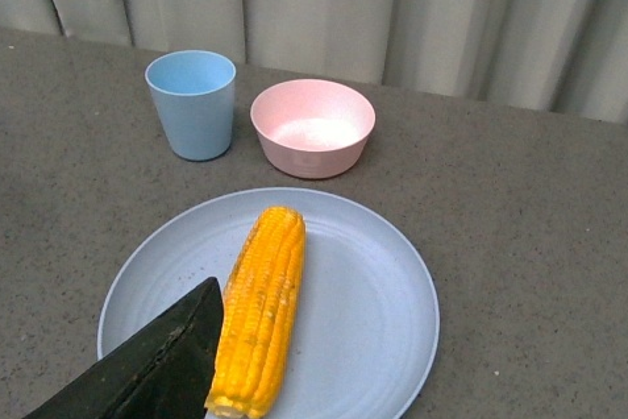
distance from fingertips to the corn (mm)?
255 millimeters.
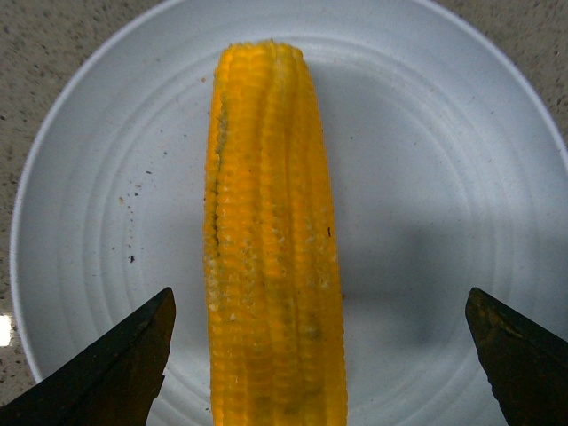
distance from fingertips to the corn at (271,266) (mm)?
17 millimeters.
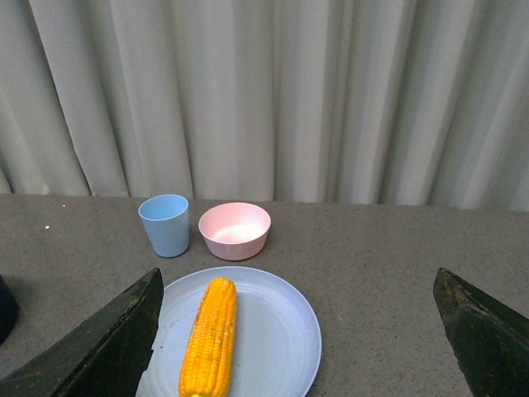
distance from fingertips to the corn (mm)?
264 millimeters.
